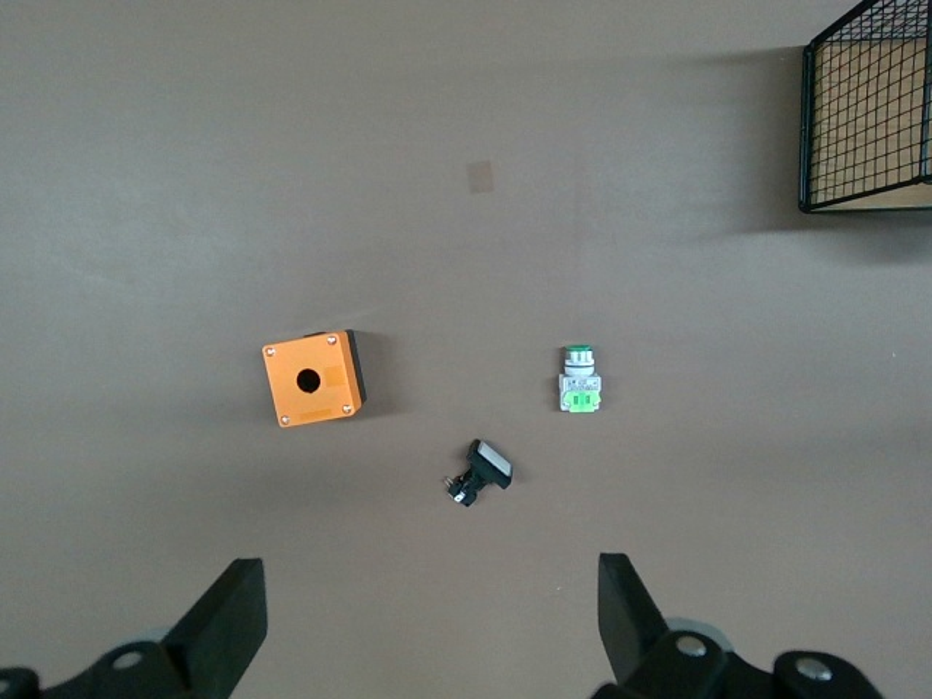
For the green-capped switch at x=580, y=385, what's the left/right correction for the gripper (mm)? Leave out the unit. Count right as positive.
116
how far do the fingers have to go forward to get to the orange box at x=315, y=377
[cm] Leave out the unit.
35.4
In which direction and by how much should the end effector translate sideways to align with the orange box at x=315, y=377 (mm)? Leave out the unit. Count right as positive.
-132
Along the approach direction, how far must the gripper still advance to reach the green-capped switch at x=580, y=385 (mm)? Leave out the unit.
385
